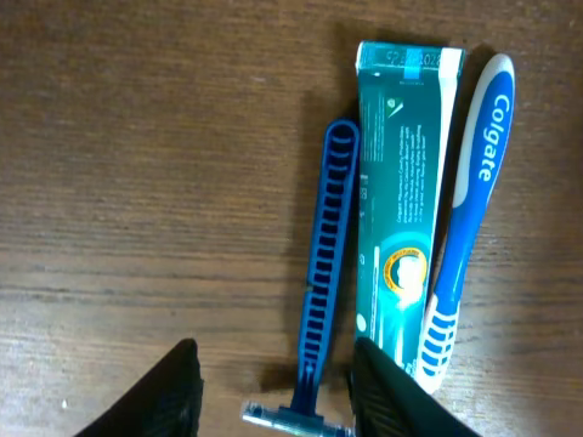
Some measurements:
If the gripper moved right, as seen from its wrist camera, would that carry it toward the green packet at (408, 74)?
Yes

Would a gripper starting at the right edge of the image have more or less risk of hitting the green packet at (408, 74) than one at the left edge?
More

